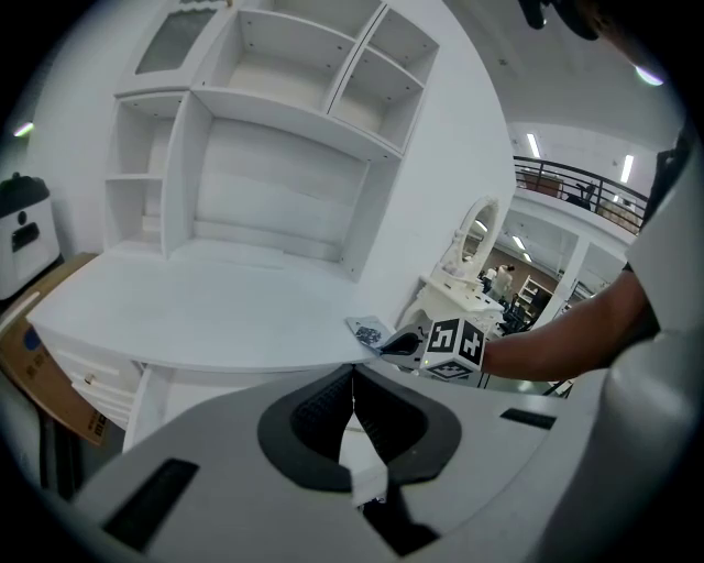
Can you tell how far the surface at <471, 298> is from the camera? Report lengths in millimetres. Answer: Estimated at 1134mm.
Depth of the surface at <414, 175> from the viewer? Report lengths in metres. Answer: Around 0.801m.
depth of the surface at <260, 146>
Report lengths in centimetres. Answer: Estimated at 49.1cm.
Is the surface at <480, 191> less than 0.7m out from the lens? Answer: No
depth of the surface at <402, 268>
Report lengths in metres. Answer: 1.116m from the camera.
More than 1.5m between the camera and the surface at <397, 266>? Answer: No
